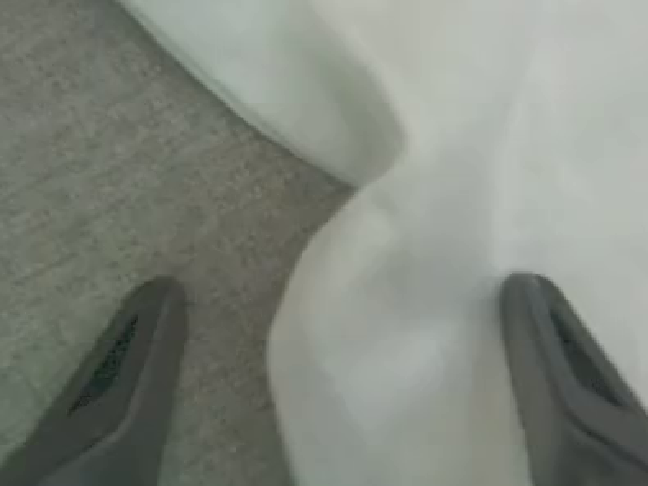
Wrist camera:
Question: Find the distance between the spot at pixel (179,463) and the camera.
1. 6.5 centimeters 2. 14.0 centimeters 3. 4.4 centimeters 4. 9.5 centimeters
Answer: 4. 9.5 centimeters

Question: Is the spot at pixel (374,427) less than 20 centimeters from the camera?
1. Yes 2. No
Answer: 1. Yes

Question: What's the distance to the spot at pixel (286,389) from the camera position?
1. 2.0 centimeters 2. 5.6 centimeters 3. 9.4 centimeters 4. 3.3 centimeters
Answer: 3. 9.4 centimeters

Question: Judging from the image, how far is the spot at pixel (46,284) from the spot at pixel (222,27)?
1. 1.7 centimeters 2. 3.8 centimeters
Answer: 2. 3.8 centimeters

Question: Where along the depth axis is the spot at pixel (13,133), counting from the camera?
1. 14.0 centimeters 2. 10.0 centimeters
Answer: 2. 10.0 centimeters

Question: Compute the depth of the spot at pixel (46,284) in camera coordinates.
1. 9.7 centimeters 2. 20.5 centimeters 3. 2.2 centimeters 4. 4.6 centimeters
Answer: 1. 9.7 centimeters

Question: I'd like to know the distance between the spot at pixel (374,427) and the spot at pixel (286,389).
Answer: 1.1 centimeters

